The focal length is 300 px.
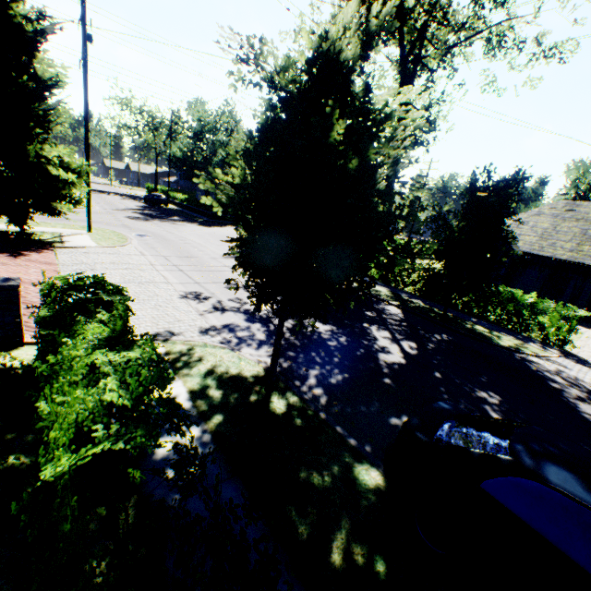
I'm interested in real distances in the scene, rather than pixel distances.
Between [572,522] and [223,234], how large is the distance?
88.9ft

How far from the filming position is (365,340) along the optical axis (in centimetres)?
967

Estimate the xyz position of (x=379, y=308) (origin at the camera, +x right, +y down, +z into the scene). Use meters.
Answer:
(3.84, 0.61, 13.43)

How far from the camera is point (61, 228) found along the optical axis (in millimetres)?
16906

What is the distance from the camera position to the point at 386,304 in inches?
567

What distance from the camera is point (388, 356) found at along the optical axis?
8.82m

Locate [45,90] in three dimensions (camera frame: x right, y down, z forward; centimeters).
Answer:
(-1060, -868, 1254)

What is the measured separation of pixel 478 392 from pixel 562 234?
20.5 m

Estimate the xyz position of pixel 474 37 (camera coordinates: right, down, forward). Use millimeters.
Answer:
(9590, -13852, 15859)

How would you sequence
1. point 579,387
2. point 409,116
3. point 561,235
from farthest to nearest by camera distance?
point 561,235 > point 579,387 > point 409,116

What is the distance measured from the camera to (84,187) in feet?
48.6

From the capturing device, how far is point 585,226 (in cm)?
2061

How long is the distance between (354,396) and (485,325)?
33.3 feet

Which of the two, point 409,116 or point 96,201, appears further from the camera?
point 96,201

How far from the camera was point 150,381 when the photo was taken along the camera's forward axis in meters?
3.23

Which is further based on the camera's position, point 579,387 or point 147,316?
point 579,387

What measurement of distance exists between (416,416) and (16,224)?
16.6 metres

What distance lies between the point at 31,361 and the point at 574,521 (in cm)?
815

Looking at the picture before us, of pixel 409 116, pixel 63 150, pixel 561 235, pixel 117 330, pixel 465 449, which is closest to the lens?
pixel 465 449

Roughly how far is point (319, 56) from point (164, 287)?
361 inches

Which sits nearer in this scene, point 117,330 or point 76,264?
point 117,330

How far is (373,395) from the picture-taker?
6.77 m

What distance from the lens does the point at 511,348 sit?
1116 centimetres
